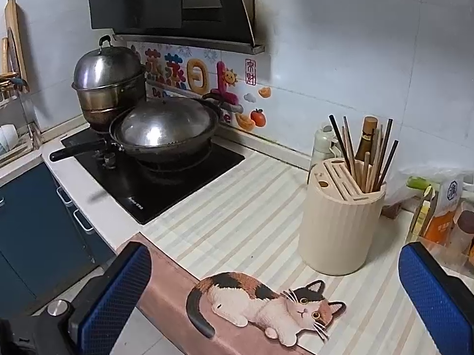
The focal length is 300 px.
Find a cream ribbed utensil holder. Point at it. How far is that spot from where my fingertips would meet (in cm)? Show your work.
Where the fingertips would meet: at (273, 234), depth ≈ 13.1 cm
Cream ribbed utensil holder: at (340, 216), depth ≈ 49.8 cm
Ahead = object depth − fingertip depth = 49.8 − 13.1 = 36.7 cm
Right of the fingertips ≈ 11.5 cm
Down from the fingertips ≈ 6.8 cm
Straight-line distance = √(ahead² + right² + down²) = √(36.7² + 11.5² + 6.8²) = 39.1 cm
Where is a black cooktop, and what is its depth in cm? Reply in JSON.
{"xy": [144, 194], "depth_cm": 78.3}
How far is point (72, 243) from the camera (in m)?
1.21
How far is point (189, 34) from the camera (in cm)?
84.6
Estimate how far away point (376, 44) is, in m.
0.62
